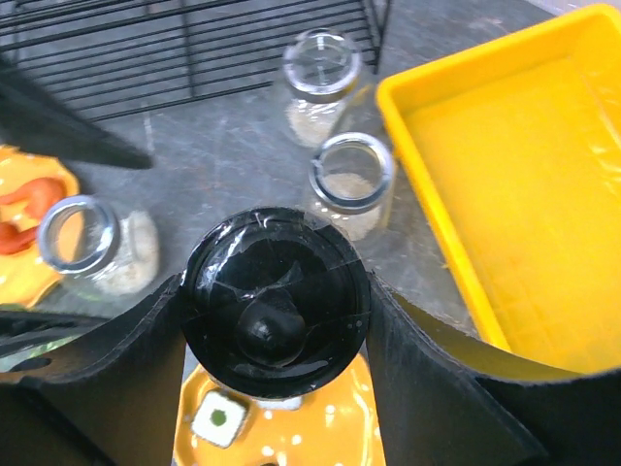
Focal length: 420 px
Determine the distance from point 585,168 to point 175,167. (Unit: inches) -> Roughly 17.1 in in a straight line.
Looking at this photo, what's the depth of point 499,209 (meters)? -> Somewhere near 0.441 m.
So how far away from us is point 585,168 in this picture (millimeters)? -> It's roughly 448 mm from the lens.
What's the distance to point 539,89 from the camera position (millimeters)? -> Around 469 mm.
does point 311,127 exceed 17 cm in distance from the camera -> Yes
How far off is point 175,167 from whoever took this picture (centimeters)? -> About 46.3 cm from the camera.
